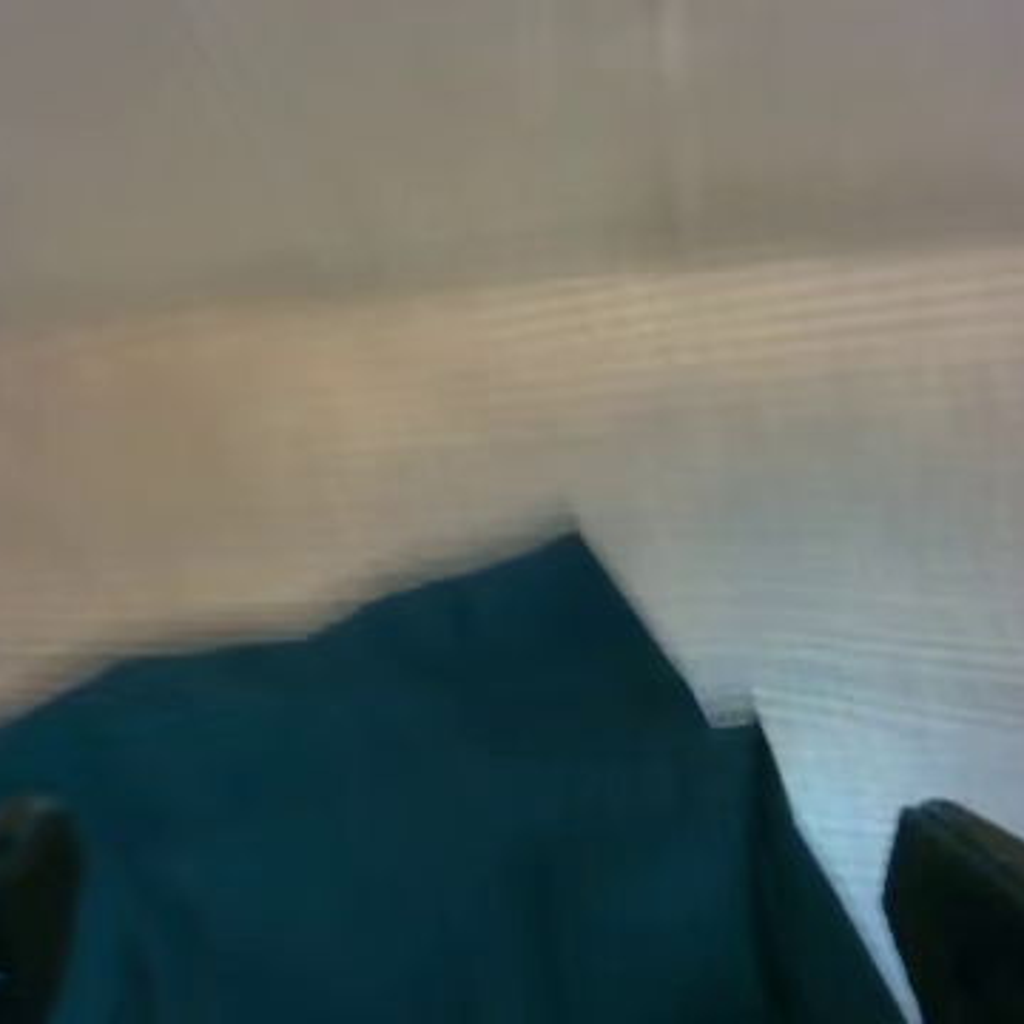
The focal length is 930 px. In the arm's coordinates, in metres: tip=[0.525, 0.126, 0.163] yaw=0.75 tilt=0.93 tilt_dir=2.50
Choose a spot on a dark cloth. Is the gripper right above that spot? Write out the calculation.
Dark cloth: at (428, 823)
Going straight down, the gripper lands at: (632, 936)
Error right in the picture ≈ -0.058 m
Error up in the picture ≈ 0.031 m
Picture right, in the arm's axes = (cos(yaw), sin(yaw)) = (cos(0.75), sin(0.75)) = (0.732, 0.682)
Picture up, in the arm's axes = (-sin(yaw), cos(yaw)) = (-0.682, 0.732)
Move = error right × picture right + error up × picture up = -0.058 × (0.732, 0.682) + 0.031 × (-0.682, 0.732) = (-0.064, -0.017) m
New position = tip + move = (0.525, 0.126) + (-0.064, -0.017) = (0.461, 0.109) m
Distance to move = √((-0.064)² + (-0.017)²) = 0.066 m
Lined up (within 0.02 m)? 0.066 ≥ 0.02, so no
